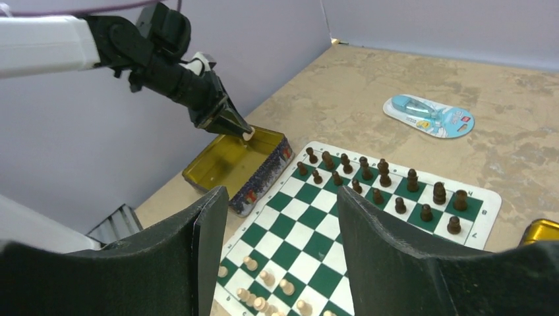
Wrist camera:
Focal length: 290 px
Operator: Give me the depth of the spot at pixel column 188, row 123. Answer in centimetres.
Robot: 69.9 centimetres
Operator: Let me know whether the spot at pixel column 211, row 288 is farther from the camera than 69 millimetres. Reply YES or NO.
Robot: YES
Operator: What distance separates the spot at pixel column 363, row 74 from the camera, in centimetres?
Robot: 68.9 centimetres
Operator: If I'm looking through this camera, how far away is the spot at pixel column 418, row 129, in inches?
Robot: 20.1 inches
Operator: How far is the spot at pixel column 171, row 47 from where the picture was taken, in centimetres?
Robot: 41.1 centimetres
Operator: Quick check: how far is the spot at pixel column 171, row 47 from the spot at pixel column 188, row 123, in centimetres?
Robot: 30.6 centimetres
